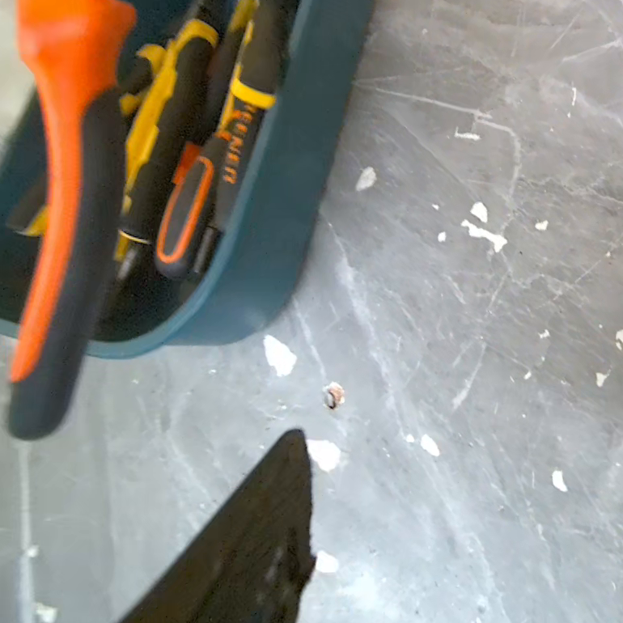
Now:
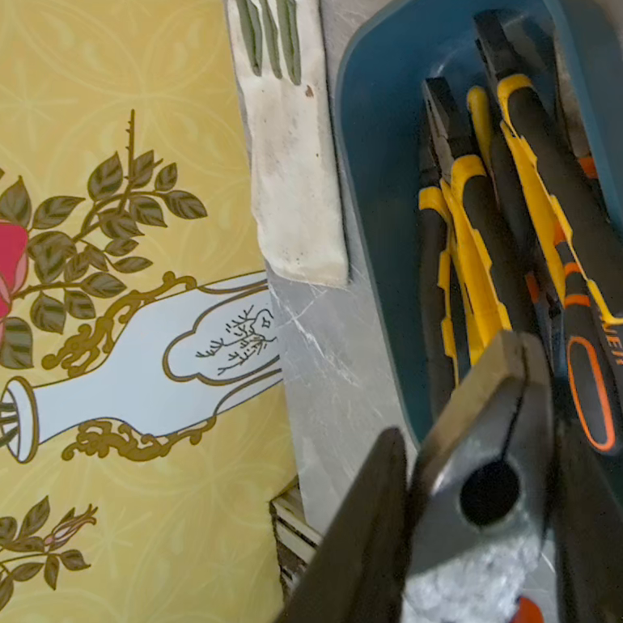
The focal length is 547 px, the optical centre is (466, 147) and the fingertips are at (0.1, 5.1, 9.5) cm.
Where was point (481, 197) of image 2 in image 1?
[197, 58]
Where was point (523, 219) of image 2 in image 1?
[221, 88]
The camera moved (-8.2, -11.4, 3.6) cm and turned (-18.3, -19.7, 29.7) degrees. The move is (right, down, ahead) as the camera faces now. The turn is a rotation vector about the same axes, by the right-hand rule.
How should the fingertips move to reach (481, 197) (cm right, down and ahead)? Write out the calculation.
Same point in image 1: (197, 58)
Lens distortion: small
Without the rotation = (197, 58) rotated by (18.3, 19.7, -29.7) degrees = (337, -11)
Disparity in y = -11 - 197 = -208 px
Pixels from centre = -11 - 147 = -158 px
Depth = (focal length · move down - pixels from centre · move ahead) / disparity = (547 · (-11.4) - (-158) · 3.6) / (-208) = (-6235.8 - (-568.8)) / (-208) = -5667 / (-208) = 27.2 cm
Right of the camera ≈ 0.7 cm
Down from the camera ≈ 2.3 cm
From the fingertips = (right, down, depth) - fingertips = (0.7, 2.3, 27.2) - (0.1, 5.1, 9.5) = (0.6, -2.8, 17.7) cm
If I closed now, would that point be between the fingertips? no
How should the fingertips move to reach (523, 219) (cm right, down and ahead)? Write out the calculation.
Same point in image 1: (221, 88)
Lens distortion: small
Without the rotation = (221, 88) rotated by (18.3, 19.7, -29.7) degrees = (370, 2)
Disparity in y = 2 - 219 = -217 px
Pixels from centre = 2 - 147 = -145 px
Depth = (focal length · move down - pixels from centre · move ahead) / disparity = (547 · (-11.4) - (-145) · 3.6) / (-217) = (-6235.8 - (-522)) / (-217) = -5713.8 / (-217) = 26.3 cm
Right of the camera ≈ 2.7 cm
Down from the camera ≈ 3.2 cm
From the fingertips = (right, down, depth) - fingertips = (2.7, 3.2, 26.3) - (0.1, 5.1, 9.5) = (2.6, -1.9, 16.8) cm
If I closed now, would that point be between the fingertips? no
